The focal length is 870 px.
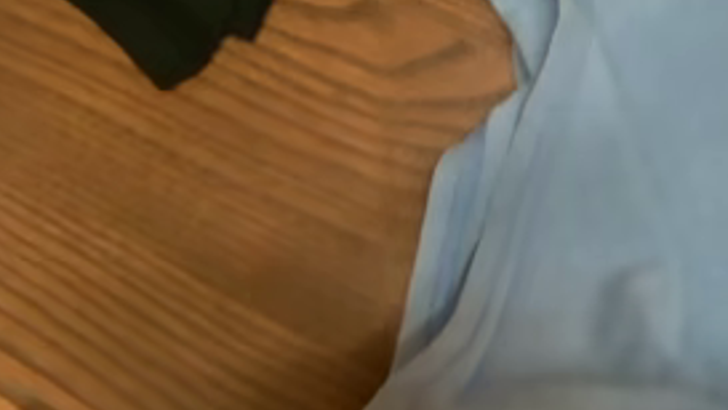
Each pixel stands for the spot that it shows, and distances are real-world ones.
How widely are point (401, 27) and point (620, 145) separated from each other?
0.088 m

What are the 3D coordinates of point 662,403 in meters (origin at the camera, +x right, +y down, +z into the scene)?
(0.102, 0.068, 0.291)

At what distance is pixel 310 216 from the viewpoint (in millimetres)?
320

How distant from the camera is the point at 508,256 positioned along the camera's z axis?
30.4cm

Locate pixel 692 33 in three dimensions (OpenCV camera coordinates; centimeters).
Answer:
(11.1, -5.8, 29.1)

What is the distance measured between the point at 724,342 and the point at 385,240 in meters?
0.121

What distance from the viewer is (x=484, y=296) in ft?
1.000

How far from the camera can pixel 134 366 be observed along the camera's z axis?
13.14 inches

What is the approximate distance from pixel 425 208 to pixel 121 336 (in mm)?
128

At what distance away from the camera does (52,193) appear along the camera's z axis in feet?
1.121

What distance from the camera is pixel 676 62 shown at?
29.2cm

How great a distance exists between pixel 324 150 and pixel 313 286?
1.97 inches

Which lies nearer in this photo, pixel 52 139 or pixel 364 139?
pixel 364 139

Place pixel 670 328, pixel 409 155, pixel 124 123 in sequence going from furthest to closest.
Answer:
pixel 124 123
pixel 409 155
pixel 670 328

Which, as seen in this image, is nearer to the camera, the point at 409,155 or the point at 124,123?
the point at 409,155

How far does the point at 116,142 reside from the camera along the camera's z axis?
336mm

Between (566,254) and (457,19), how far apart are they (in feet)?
0.299

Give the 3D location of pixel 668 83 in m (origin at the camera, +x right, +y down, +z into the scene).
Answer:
(0.103, -0.041, 0.293)

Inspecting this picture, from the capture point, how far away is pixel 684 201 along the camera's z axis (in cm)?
29.1

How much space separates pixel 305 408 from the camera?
319 millimetres

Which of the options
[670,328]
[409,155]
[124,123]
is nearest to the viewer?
[670,328]

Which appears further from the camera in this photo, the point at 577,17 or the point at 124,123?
the point at 124,123

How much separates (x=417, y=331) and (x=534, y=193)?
0.064m
